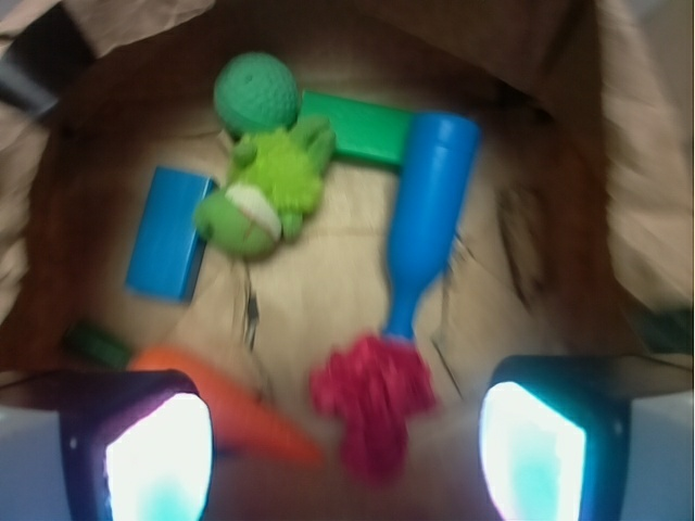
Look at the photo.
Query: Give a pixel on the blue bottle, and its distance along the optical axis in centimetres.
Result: (428, 206), 16.5 cm
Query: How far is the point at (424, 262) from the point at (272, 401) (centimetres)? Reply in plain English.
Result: About 10.1 cm apart.
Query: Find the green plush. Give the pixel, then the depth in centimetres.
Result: (266, 195), 16.1 cm
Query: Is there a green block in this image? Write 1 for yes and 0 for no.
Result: 1
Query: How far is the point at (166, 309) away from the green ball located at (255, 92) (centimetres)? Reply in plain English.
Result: Around 11.2 cm, point to point.
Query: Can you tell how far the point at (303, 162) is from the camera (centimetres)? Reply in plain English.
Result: Looks like 16.6 cm.
